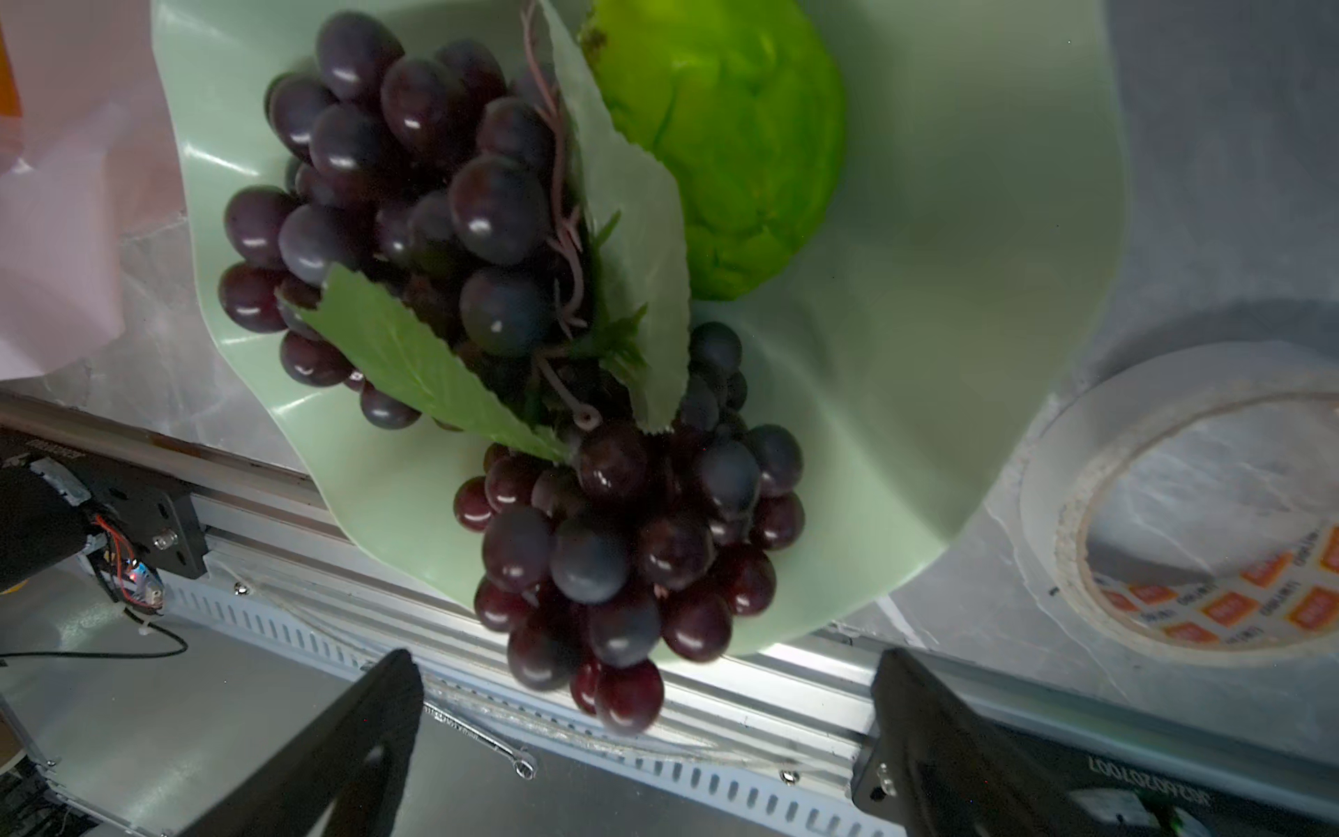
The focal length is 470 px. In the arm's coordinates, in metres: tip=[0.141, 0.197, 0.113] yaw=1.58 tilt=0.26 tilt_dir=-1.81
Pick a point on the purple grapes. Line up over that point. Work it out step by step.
Purple grapes: at (593, 536)
Spot straight below the gripper: (676, 614)
Offset right in the image ≈ -0.018 m
Offset up in the image ≈ 0.021 m
Image right, in the arm's axes = (cos(yaw), sin(yaw)) = (cos(1.58), sin(1.58)) = (-0.009, 1.000)
Image up, in the arm's axes = (-sin(yaw), cos(yaw)) = (-1.000, -0.009)
Move = offset right × image right + offset up × image up = -0.018 × (-0.009, 1.000) + 0.021 × (-1.000, -0.009) = (-0.021, -0.018) m
New position = tip + move = (0.141, 0.197) + (-0.021, -0.018) = (0.120, 0.179) m
Distance to move = √((-0.021)² + (-0.018)²) = 0.028 m
Lined up before the move (within 0.02 m)? 0.028 ≥ 0.02, so no
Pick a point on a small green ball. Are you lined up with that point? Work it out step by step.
Small green ball: at (731, 138)
Spot straight below the gripper: (676, 614)
Offset right in the image ≈ 0.004 m
Offset up in the image ≈ 0.093 m
Image right, in the arm's axes = (cos(yaw), sin(yaw)) = (cos(1.58), sin(1.58)) = (-0.009, 1.000)
Image up, in the arm's axes = (-sin(yaw), cos(yaw)) = (-1.000, -0.009)
Move = offset right × image right + offset up × image up = 0.004 × (-0.009, 1.000) + 0.093 × (-1.000, -0.009) = (-0.093, 0.003) m
New position = tip + move = (0.141, 0.197) + (-0.093, 0.003) = (0.048, 0.200) m
Distance to move = √((-0.093)² + 0.003²) = 0.093 m
Lined up (within 0.02 m)? 0.093 ≥ 0.02, so no
